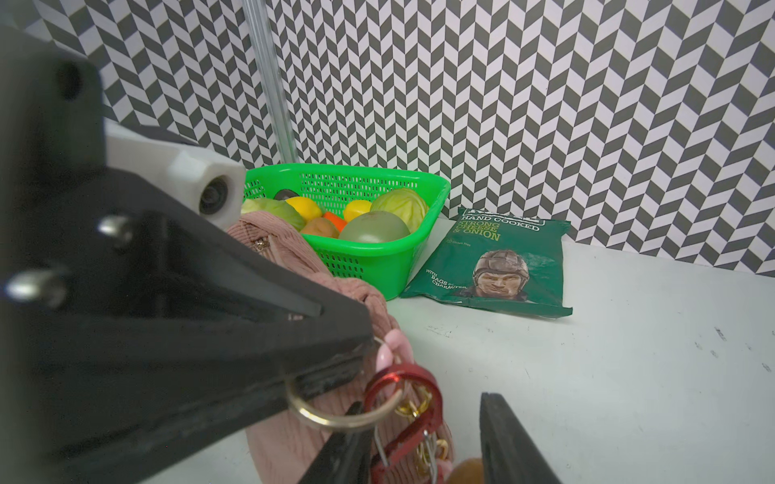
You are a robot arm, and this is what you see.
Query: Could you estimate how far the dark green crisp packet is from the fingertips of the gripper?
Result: 0.28 m
